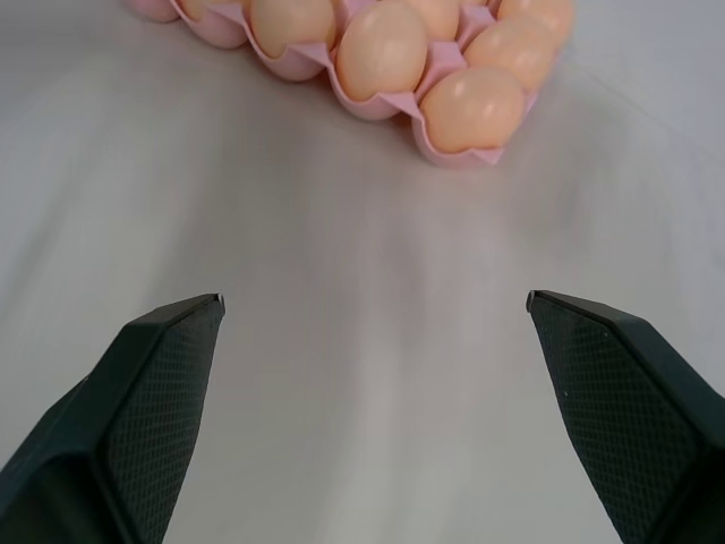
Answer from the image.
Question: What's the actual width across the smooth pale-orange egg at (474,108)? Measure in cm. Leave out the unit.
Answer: 3.3

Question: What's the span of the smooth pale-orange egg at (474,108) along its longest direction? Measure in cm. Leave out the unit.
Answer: 4.6

